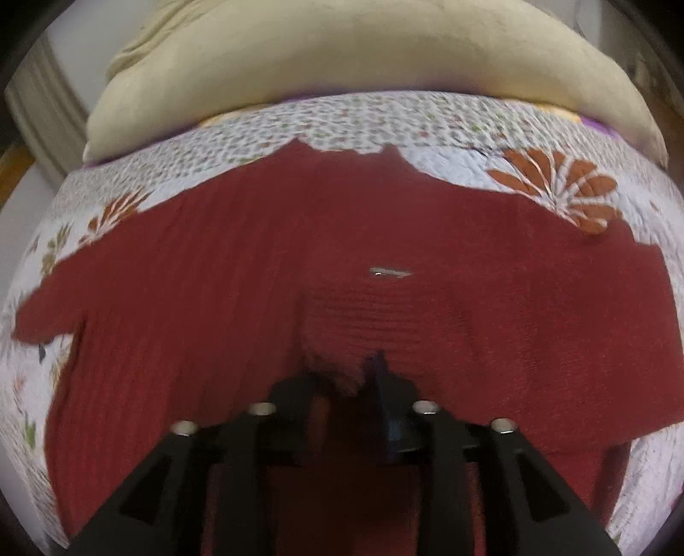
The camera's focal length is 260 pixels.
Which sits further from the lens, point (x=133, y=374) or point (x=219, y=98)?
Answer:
point (x=219, y=98)
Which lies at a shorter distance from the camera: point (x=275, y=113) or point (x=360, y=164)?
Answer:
point (x=360, y=164)
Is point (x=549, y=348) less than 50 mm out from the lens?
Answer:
no
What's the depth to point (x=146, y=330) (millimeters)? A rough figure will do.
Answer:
157 mm
